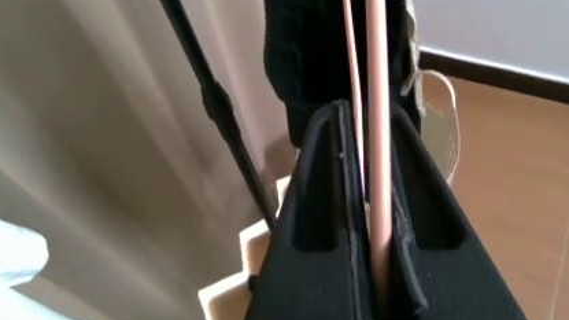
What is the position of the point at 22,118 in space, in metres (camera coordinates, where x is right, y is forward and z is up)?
(-0.359, 0.648, 0.058)

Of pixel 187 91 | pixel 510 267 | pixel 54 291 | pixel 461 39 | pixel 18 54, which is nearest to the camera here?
pixel 18 54

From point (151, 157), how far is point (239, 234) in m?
0.57

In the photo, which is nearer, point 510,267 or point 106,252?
point 106,252

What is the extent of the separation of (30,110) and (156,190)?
12.14 inches

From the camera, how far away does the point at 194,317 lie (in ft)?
3.76

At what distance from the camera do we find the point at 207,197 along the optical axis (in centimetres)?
111.0

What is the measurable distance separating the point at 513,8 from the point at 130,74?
1160 millimetres

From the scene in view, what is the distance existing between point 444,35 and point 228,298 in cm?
113.0

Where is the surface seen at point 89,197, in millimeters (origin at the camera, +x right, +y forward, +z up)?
(-318, 775, -60)

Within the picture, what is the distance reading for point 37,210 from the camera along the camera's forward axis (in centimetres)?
66.0

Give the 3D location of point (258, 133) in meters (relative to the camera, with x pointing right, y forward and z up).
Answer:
(-0.066, 1.215, 0.072)

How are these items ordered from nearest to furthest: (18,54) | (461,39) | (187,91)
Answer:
(18,54)
(187,91)
(461,39)

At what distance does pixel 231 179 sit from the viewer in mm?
1208

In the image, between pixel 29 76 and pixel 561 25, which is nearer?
pixel 29 76

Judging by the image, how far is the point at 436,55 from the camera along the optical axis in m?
1.61

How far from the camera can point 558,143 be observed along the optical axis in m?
1.36

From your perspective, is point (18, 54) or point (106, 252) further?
point (106, 252)

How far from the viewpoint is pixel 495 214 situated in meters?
1.26

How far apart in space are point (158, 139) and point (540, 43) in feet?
3.98

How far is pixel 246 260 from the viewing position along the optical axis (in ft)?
4.43

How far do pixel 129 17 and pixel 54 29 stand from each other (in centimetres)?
18.0

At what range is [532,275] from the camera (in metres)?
1.13
